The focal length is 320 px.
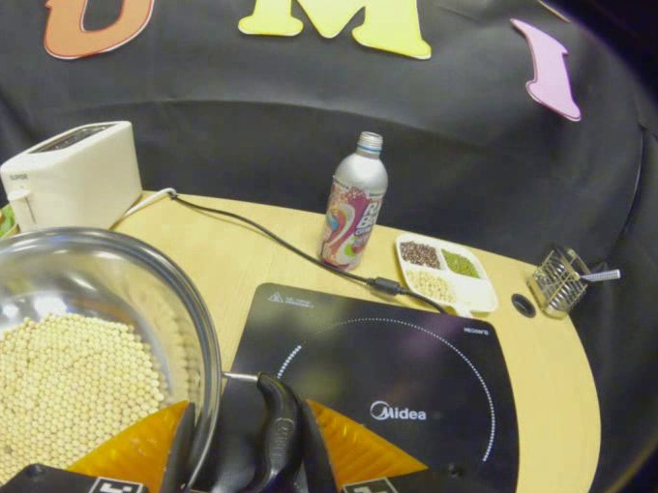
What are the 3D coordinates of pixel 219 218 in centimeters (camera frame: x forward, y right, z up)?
(48.3, -17.4, 5.3)

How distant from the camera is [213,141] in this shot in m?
0.580

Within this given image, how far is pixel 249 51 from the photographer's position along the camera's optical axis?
1.567ft

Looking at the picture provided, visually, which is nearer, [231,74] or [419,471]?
[419,471]

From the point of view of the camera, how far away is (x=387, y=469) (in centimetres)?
7.3

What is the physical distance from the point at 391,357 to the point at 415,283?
180 mm

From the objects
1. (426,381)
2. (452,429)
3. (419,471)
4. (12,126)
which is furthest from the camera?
(12,126)

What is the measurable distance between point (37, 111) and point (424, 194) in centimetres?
92.5

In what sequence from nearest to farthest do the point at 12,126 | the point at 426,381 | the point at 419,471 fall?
the point at 419,471 < the point at 426,381 < the point at 12,126

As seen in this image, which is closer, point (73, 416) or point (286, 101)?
point (73, 416)

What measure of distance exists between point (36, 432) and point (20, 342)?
0.092m

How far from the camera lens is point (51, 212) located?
0.267 meters

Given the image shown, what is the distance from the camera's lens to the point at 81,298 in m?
0.183

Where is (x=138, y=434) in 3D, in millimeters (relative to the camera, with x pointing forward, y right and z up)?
(77, -64, -77)

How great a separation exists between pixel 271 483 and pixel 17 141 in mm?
946

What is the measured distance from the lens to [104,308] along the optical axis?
0.186 meters

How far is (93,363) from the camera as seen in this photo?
155 millimetres

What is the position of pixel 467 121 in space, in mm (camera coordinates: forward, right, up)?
(548, 305, 293)

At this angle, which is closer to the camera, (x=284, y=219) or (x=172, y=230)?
(x=172, y=230)

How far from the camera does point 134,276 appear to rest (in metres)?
0.183

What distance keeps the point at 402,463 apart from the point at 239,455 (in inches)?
4.60

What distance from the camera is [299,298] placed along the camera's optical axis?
297mm

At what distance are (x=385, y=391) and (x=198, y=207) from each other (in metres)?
0.435
